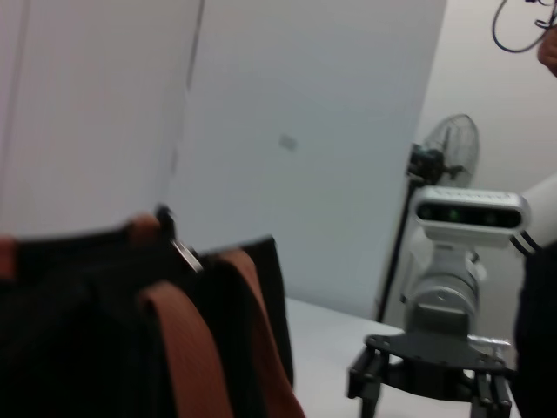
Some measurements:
<question>The standing fan at x=444, y=151 — depth (centimeters)?</question>
<answer>213.2</answer>
<question>Tell me how far into the scene point x=465, y=97 sits, measured from the camera. I need it in centimeters.</question>
<answer>210.9</answer>
